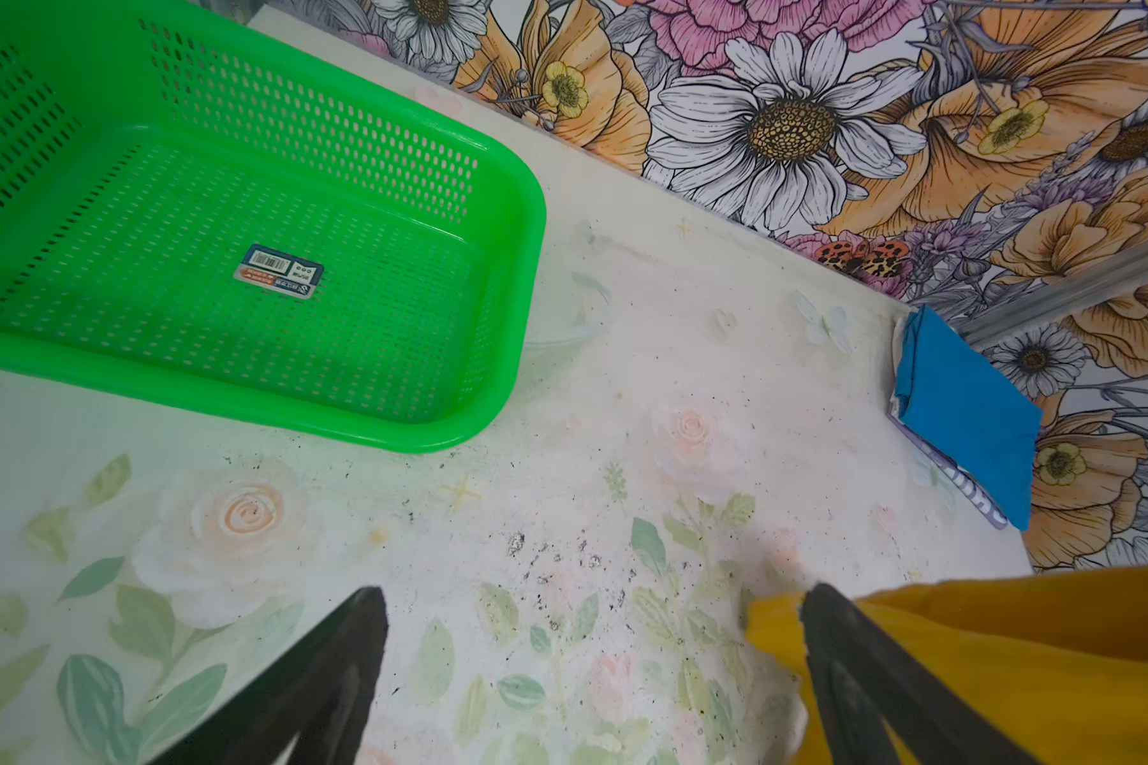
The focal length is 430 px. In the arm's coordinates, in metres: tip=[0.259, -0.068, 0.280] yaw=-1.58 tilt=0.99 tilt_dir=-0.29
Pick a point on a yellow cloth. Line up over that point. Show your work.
Yellow cloth: pixel (1086, 660)
Going straight down, the gripper lands at: (452, 609)
Error right in the picture: about 0.265 m
Error up in the picture: about -0.023 m
Picture right, in the arm's axes = (cos(yaw), sin(yaw)) = (cos(-1.58), sin(-1.58)) = (-0.009, -1.000)
Picture up, in the arm's axes = (-sin(yaw), cos(yaw)) = (1.000, -0.009)
Move = error right * picture right + error up * picture up = 0.265 * (-0.009, -1.000) + (-0.023) * (1.000, -0.009) = (-0.025, -0.265) m
Target = tip + move = (0.259, -0.068) + (-0.025, -0.265) = (0.234, -0.333) m
Length of the move = sqrt((-0.025)^2 + (-0.265)^2) = 0.266 m
Lined up before the move (within 0.02 m)? 0.266 >= 0.02, so no
